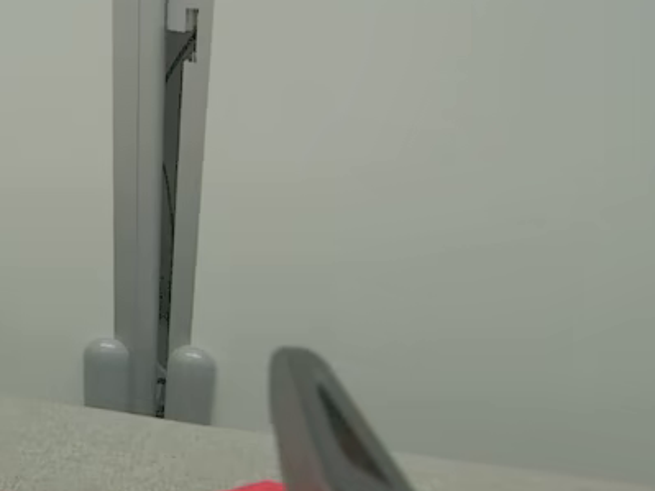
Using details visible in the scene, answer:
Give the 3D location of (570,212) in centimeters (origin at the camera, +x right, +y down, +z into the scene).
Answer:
(15.4, -2.0, 58.6)

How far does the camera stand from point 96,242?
593 millimetres

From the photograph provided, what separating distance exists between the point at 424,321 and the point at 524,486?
27.0 centimetres

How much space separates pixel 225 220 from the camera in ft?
1.94

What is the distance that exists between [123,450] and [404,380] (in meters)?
0.34

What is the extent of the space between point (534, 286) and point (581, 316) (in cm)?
4.0

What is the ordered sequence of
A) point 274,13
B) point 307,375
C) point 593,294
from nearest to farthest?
point 307,375 → point 274,13 → point 593,294

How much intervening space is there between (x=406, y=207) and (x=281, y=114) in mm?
107

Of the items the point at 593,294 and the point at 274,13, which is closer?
the point at 274,13

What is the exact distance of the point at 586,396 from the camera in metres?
0.64

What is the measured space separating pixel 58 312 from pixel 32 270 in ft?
0.14

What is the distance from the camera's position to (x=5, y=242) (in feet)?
1.94

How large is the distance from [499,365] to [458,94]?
204 mm

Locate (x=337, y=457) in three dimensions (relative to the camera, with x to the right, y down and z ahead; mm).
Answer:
(1, 23, 89)

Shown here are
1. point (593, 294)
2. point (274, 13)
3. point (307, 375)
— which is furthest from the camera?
point (593, 294)

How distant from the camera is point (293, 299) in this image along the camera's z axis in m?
0.61

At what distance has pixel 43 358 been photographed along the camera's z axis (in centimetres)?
63.3

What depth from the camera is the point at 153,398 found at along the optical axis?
650 mm

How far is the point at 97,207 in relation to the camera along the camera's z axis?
58.3 cm

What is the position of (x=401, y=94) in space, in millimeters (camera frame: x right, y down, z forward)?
(44, -96, 555)

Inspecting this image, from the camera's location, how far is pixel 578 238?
592 millimetres

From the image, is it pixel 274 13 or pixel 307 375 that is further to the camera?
pixel 274 13
